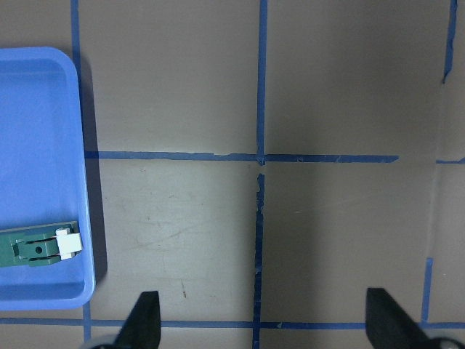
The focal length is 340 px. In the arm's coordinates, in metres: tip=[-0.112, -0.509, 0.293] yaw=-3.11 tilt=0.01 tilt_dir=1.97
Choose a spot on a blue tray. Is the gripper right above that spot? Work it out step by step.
Blue tray: at (42, 166)
Spot straight below the gripper: (242, 191)
Offset right in the image ≈ -0.270 m
Offset up in the image ≈ 0.037 m
Image right, in the arm's axes = (cos(yaw), sin(yaw)) = (cos(-3.11), sin(-3.11)) = (-1.000, -0.032)
Image up, in the arm's axes = (-sin(yaw), cos(yaw)) = (0.032, -1.000)
Move = offset right × image right + offset up × image up = -0.270 × (-1.000, -0.032) + 0.037 × (0.032, -1.000) = (0.271, -0.028) m
New position = tip + move = (-0.112, -0.509) + (0.271, -0.028) = (0.159, -0.537) m
Distance to move = √(0.271² + (-0.028)²) = 0.272 m
Lined up (within 0.02 m)? 0.272 ≥ 0.02, so no
